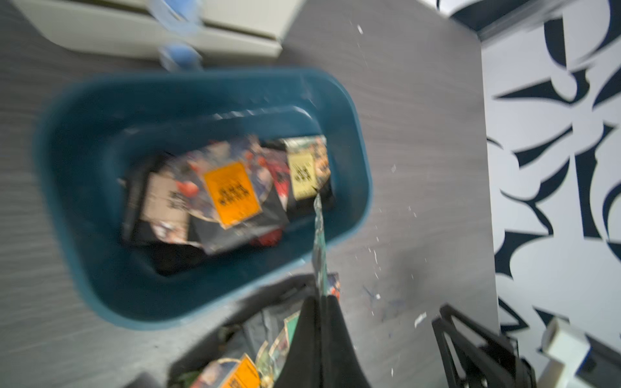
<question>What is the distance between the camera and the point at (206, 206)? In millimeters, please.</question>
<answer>Approximately 194 millimeters</answer>
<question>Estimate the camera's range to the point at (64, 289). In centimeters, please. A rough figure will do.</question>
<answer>Approximately 17 centimeters</answer>
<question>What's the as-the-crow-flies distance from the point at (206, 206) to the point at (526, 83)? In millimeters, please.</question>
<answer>Approximately 723 millimeters</answer>
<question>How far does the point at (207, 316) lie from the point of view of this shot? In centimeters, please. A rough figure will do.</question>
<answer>Approximately 22 centimeters</answer>
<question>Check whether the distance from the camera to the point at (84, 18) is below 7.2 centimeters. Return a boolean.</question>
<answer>False</answer>
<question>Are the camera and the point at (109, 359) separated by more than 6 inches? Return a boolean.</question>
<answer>True</answer>
